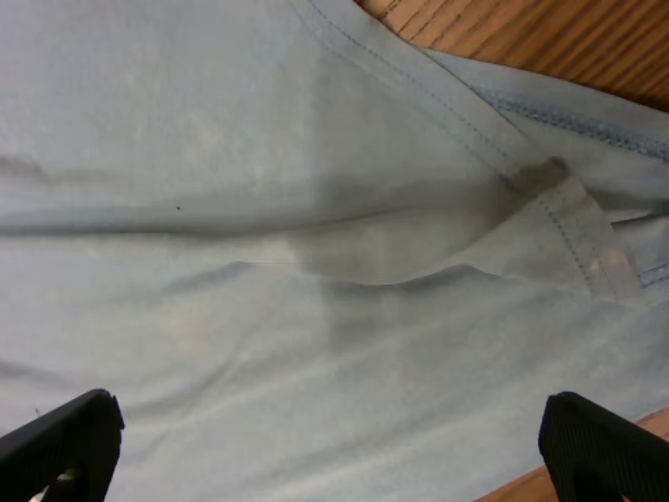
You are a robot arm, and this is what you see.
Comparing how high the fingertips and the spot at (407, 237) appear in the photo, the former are lower.
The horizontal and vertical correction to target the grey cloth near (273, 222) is 25 mm to the left and 1 mm up.
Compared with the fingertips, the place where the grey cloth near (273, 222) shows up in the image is higher.
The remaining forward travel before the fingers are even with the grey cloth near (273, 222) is 110 mm.
